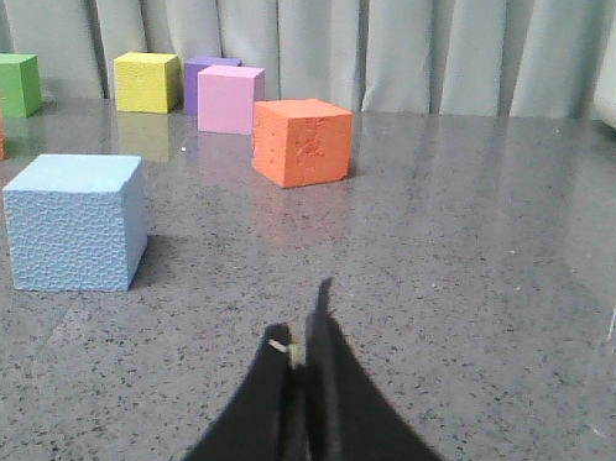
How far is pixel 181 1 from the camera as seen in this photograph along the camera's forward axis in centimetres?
70.9

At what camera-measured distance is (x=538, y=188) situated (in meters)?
0.53

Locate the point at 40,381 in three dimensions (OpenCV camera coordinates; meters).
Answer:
(-0.116, 0.065, 0.265)

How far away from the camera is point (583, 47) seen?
0.74 m

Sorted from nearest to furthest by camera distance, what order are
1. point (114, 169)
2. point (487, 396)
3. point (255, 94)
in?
point (487, 396) < point (114, 169) < point (255, 94)

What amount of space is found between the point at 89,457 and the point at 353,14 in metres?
0.61

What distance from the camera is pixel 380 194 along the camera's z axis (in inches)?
19.57

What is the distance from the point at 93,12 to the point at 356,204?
1.518 feet

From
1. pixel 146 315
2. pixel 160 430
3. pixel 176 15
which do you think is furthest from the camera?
pixel 176 15

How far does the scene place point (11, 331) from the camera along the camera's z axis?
0.973ft

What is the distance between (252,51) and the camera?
745mm

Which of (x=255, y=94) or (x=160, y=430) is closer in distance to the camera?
(x=160, y=430)

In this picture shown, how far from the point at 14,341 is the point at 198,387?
0.10 m

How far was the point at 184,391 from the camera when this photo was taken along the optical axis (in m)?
0.26

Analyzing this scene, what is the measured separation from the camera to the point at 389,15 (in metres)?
0.71

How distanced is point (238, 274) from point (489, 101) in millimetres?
522

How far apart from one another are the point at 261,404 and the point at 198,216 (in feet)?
1.18

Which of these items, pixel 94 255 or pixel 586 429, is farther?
pixel 94 255

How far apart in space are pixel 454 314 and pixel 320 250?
9.9cm

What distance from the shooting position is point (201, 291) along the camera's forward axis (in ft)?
1.12

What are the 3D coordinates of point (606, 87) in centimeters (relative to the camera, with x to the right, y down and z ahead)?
(32.3, -15.6, 66.7)

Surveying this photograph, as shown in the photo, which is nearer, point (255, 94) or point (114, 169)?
point (114, 169)

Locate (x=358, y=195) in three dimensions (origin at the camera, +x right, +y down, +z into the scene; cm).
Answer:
(4.0, -2.8, 49.1)
